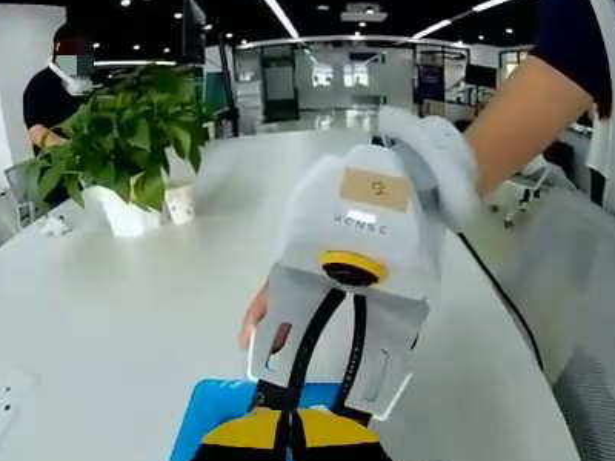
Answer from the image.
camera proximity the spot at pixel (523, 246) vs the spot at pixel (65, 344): the spot at pixel (65, 344)
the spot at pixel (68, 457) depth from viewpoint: 17.7 cm
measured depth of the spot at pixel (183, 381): 27.6 cm
